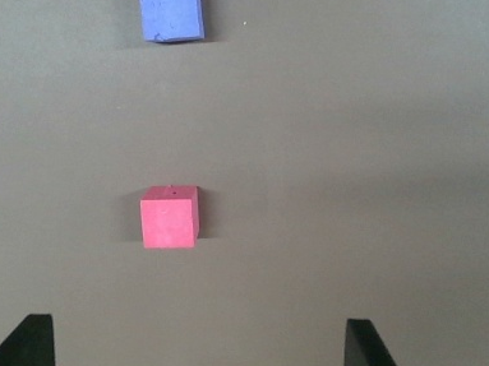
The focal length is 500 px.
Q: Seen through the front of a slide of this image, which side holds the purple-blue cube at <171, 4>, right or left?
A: left
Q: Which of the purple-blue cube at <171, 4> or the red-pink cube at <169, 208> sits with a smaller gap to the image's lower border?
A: the red-pink cube
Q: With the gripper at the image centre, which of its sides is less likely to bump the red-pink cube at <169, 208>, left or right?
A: right
